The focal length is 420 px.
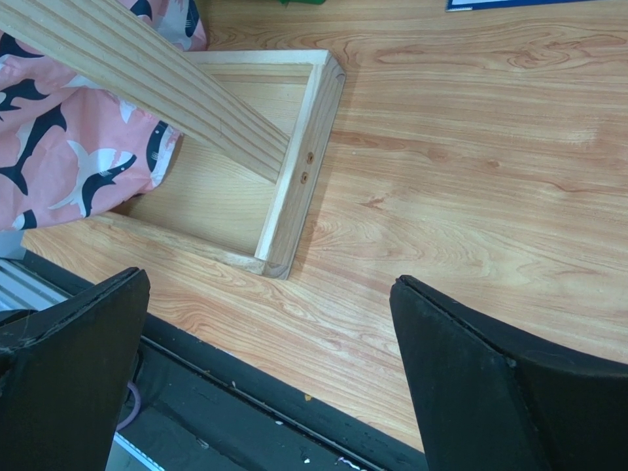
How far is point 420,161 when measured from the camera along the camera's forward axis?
1.384 ft

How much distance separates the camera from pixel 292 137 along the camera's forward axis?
0.425 m

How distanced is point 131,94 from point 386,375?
0.320 meters

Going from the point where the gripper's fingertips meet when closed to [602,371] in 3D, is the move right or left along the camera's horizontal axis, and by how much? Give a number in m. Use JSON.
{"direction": "right", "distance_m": 0.060}

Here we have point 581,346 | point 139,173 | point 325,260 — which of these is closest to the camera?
point 581,346

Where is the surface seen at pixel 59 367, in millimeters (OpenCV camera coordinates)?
(-55, 29, 86)

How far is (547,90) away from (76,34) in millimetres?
373

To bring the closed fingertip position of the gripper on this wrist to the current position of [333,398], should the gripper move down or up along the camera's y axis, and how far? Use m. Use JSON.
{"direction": "down", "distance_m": 0.142}

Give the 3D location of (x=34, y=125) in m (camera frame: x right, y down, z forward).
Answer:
(-0.313, -0.123, 0.438)

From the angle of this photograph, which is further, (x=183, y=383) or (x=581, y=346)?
(x=183, y=383)

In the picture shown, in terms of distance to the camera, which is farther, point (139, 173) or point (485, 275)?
point (139, 173)

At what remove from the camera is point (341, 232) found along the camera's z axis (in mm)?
442

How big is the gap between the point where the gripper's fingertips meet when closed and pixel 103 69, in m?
0.180

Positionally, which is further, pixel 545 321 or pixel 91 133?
pixel 91 133

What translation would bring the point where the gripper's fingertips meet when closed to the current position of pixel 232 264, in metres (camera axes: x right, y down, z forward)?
(-0.067, 0.013, 0.279)

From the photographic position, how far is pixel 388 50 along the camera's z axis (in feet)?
1.499

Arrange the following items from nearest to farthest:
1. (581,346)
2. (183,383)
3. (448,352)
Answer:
(448,352)
(581,346)
(183,383)

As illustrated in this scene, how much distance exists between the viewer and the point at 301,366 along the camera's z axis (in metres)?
0.435

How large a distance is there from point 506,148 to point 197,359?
405mm

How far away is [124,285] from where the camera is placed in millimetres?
126

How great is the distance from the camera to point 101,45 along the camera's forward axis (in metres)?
0.231

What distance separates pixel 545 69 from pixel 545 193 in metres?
0.113

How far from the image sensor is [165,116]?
28.5 cm

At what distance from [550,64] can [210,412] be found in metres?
0.482

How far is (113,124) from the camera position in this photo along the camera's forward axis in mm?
509

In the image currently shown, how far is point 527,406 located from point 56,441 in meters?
0.093

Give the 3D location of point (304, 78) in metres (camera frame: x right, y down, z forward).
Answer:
(-0.012, -0.175, 0.469)
